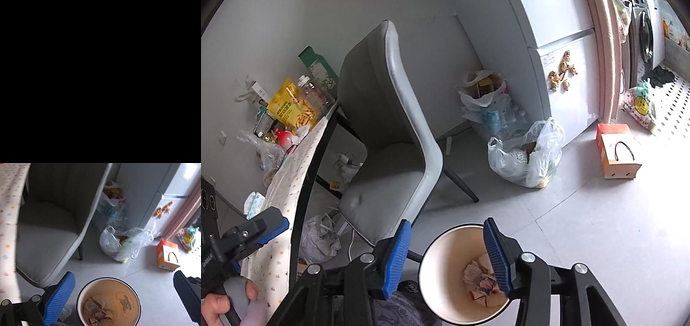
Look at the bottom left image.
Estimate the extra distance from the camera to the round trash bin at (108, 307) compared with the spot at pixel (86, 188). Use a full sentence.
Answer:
Subtracting the depth of the spot at pixel (86, 188) from that of the round trash bin at (108, 307) gives 131 mm.
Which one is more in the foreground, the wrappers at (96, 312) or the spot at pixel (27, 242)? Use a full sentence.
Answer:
From the camera's viewpoint, the closer of the wrappers at (96, 312) and the spot at pixel (27, 242) is the spot at pixel (27, 242).
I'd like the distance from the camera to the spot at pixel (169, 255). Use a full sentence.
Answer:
The spot at pixel (169, 255) sits 1006 mm from the camera.
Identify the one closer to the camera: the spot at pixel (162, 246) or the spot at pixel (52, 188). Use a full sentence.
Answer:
Of the spot at pixel (52, 188) and the spot at pixel (162, 246), the one nearer the lens is the spot at pixel (52, 188).
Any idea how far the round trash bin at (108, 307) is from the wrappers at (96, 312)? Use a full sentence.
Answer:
The round trash bin at (108, 307) and the wrappers at (96, 312) sit about 74 mm from each other.
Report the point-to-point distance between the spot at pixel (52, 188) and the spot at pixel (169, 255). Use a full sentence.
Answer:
The spot at pixel (52, 188) and the spot at pixel (169, 255) are 1059 mm apart.
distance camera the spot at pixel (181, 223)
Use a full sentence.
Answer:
The depth of the spot at pixel (181, 223) is 1042 mm.
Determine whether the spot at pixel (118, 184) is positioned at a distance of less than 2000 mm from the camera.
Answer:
Yes.
